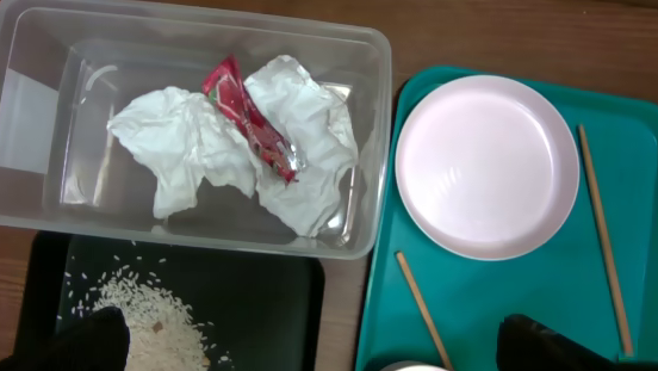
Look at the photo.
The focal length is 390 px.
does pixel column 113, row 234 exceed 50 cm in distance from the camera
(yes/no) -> No
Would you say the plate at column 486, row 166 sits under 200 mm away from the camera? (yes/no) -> No
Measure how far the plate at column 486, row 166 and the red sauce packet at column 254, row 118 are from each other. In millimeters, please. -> 246 mm
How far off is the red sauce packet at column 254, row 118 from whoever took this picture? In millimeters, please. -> 366 mm
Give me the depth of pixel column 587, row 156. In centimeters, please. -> 42.1 cm
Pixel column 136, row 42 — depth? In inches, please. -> 14.0 in
